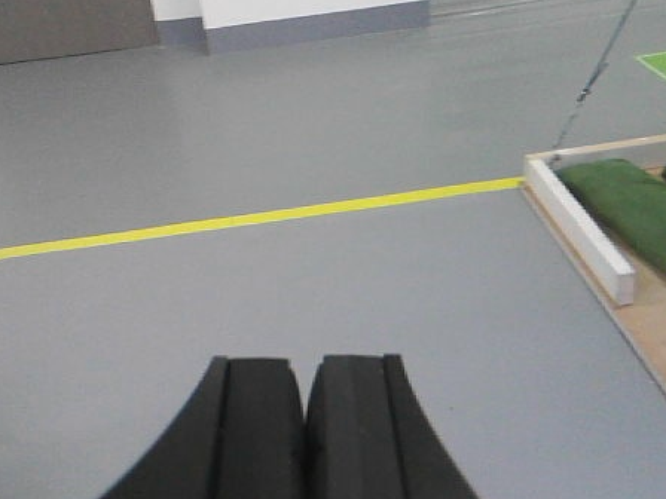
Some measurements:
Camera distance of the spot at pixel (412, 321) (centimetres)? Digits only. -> 151.3
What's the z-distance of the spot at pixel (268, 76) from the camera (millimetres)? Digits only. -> 2810
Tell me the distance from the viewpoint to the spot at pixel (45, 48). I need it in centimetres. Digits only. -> 327.1
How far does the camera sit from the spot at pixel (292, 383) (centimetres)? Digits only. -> 15.3
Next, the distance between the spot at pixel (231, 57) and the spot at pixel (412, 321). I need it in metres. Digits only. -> 1.904
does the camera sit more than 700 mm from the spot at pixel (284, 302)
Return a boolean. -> True
